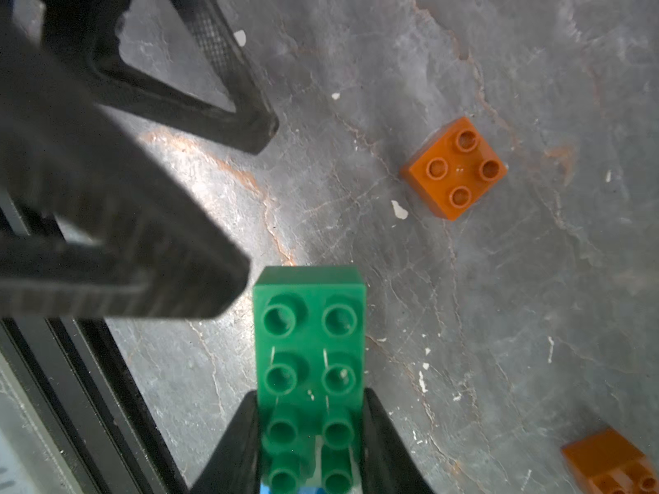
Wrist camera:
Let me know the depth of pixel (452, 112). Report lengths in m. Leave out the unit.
0.14
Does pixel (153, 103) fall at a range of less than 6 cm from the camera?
No.
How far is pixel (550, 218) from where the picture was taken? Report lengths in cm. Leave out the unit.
16
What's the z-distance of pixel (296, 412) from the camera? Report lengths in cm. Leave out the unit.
8
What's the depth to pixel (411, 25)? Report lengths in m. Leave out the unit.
0.14
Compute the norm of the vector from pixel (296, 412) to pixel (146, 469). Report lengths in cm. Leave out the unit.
18
